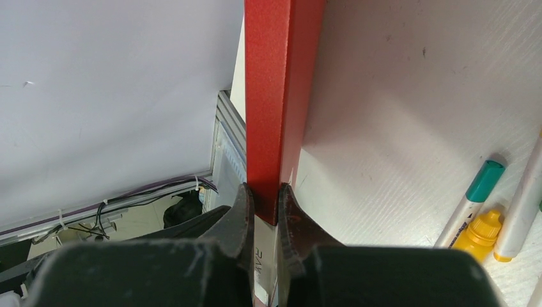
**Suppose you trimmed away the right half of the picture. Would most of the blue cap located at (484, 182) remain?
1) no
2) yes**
1

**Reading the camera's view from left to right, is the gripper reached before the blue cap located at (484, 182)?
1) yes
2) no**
1

